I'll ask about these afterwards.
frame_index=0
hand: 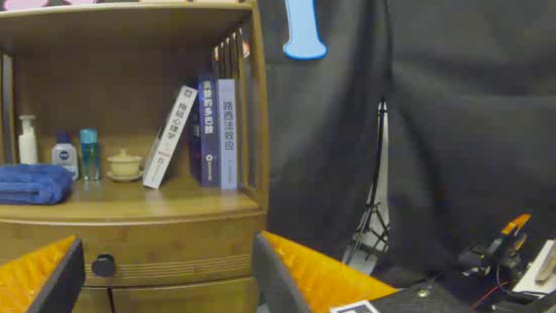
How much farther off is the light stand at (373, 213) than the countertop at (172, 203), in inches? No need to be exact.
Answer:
33 inches
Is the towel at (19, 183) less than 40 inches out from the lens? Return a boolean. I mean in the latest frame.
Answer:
True
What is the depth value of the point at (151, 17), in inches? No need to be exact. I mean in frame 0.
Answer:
20 inches
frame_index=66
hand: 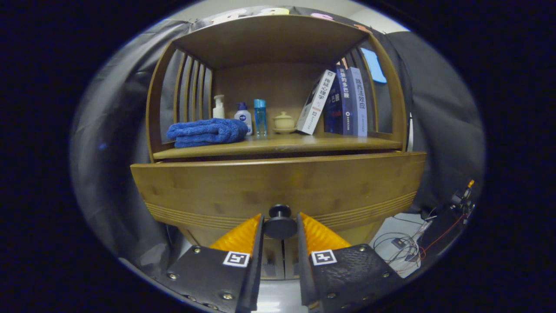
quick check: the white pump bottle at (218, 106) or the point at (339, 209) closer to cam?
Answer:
The point at (339, 209)
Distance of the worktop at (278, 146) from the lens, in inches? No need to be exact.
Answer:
9 inches
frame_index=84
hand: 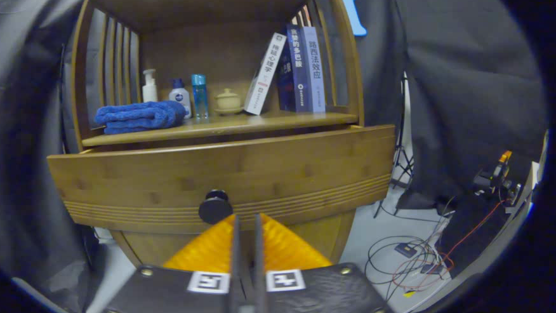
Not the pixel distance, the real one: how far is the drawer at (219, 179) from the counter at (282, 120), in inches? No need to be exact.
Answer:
8 inches
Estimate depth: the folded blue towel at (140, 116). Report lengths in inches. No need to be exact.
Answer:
13 inches
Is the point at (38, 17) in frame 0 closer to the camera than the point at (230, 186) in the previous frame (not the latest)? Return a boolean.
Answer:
False
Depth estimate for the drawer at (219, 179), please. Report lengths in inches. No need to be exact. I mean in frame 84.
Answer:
7 inches
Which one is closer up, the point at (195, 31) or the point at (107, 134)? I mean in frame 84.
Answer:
The point at (107, 134)
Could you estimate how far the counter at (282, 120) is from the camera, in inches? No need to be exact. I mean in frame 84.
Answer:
14 inches
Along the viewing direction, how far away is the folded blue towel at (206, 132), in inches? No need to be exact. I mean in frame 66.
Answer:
10 inches
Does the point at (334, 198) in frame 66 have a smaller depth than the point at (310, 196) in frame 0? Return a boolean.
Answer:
True
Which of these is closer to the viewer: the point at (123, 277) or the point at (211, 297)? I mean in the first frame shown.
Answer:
The point at (123, 277)
